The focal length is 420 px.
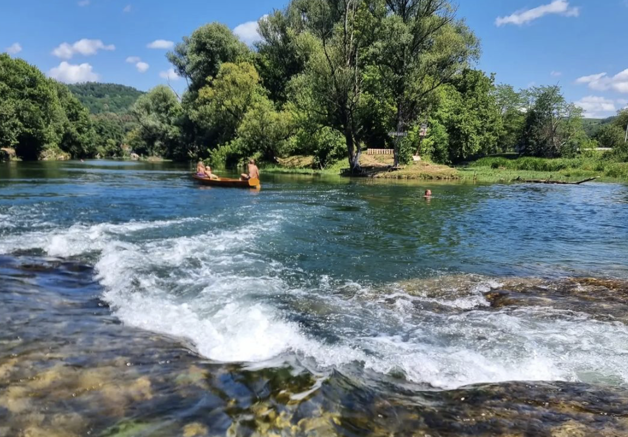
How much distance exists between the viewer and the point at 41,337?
4629 mm

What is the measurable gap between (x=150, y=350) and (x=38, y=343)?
1211 millimetres

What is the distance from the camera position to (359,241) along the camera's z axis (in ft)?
38.0

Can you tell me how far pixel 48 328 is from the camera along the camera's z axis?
16.1 ft

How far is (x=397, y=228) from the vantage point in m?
13.6

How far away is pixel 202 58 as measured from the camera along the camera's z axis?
184 ft

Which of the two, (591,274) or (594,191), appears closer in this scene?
(591,274)

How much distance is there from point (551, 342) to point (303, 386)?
130 inches

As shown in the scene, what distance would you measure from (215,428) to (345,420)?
3.13 feet

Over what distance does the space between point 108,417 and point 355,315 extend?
361cm

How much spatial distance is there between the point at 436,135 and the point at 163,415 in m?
43.0

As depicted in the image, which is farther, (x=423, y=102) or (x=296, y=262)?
(x=423, y=102)

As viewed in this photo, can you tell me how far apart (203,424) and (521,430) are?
2304 mm

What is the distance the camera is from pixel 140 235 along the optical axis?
11453 millimetres

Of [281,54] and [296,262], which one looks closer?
[296,262]

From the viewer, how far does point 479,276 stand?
8.24 metres

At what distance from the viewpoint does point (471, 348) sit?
496 cm

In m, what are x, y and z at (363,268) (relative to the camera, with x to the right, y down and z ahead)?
(1.05, 1.06, 8.91)

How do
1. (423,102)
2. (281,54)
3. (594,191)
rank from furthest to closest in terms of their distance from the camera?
(281,54), (423,102), (594,191)

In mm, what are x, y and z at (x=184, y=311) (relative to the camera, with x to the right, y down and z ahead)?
(-1859, 1337, 6059)

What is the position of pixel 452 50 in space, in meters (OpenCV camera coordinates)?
(11.54, -13.93, 35.09)

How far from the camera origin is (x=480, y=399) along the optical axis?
11.7ft

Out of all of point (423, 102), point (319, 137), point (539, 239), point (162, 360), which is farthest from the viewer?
point (319, 137)
